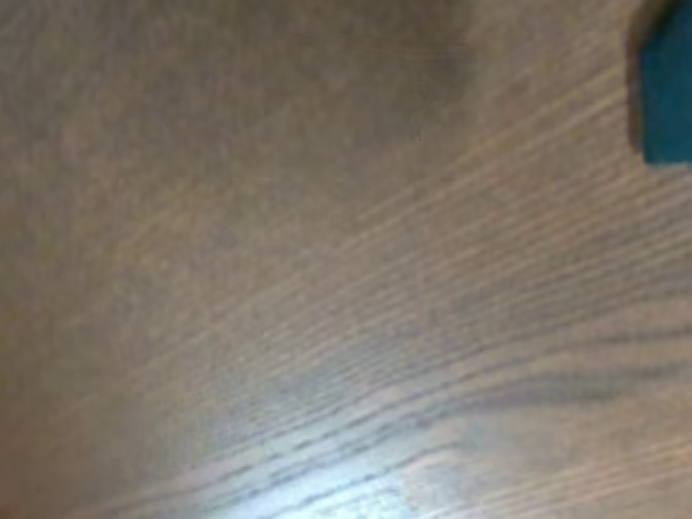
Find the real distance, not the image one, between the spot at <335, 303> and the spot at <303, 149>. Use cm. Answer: 4.5 cm
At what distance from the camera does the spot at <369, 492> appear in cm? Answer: 23.5 cm
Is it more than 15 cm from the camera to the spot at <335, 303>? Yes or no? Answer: yes
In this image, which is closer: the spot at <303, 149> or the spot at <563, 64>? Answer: the spot at <563, 64>
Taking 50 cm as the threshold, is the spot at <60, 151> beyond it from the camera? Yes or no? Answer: no
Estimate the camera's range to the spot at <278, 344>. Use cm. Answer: 22.5 cm
